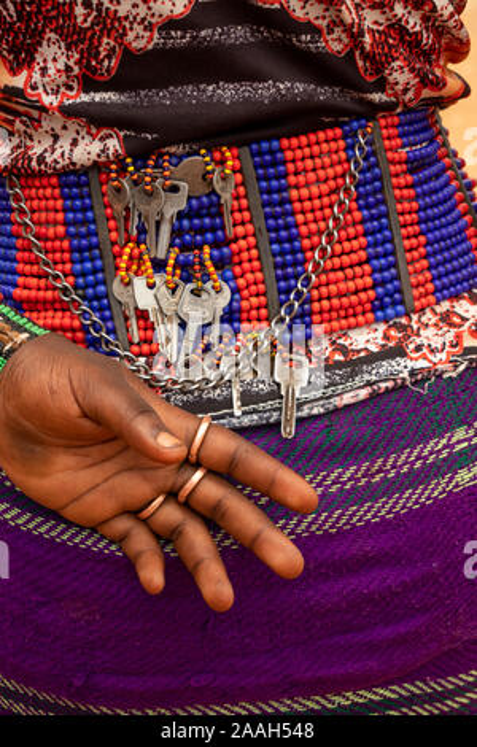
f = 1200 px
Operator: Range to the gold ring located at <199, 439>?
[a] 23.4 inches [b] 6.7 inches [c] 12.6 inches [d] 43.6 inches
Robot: a
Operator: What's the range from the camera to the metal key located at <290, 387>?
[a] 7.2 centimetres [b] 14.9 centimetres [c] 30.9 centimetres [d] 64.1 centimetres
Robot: d
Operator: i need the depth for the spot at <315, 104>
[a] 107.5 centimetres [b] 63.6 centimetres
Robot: b
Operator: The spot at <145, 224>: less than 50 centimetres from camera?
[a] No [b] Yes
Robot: a
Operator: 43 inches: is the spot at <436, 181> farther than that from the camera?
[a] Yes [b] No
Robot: b
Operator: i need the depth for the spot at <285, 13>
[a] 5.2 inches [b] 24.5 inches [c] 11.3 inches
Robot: b
